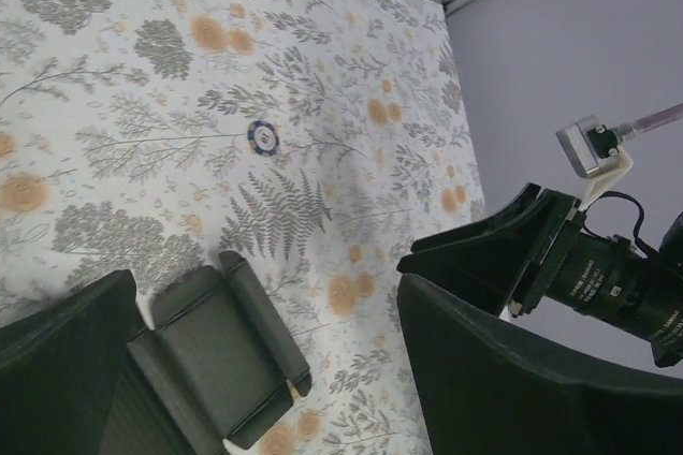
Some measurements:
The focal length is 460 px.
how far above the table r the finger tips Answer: 0.248 m
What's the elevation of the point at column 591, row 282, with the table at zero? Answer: 0.248 m
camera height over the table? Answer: 0.368 m
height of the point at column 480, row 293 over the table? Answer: 0.193 m
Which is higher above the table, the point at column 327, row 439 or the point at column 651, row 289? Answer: the point at column 651, row 289
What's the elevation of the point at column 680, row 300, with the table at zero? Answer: 0.288 m
